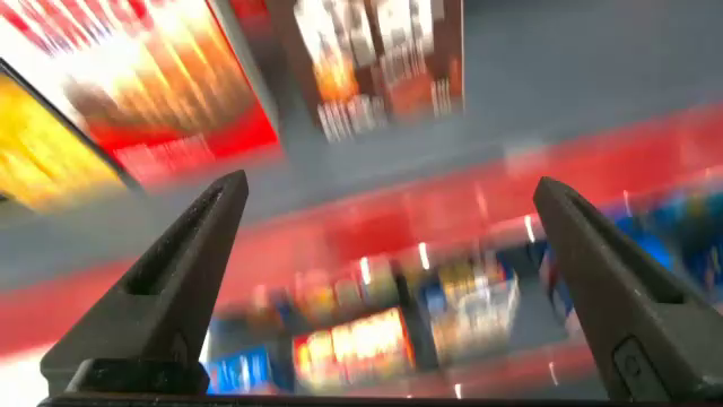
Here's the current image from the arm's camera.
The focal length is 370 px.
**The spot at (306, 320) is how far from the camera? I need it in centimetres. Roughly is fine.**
Approximately 58 cm

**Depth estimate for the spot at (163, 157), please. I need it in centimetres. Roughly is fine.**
Approximately 23 cm

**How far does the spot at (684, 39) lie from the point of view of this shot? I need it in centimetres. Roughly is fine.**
Approximately 24 cm

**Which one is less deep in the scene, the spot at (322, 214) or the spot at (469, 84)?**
The spot at (322, 214)

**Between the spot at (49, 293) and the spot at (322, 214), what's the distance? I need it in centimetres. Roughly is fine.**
Approximately 17 cm

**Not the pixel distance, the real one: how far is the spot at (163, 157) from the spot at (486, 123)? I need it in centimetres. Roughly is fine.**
Approximately 20 cm

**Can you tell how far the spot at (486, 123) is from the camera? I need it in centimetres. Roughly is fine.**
Approximately 23 cm

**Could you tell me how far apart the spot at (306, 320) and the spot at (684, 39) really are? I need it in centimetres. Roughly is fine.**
Approximately 53 cm

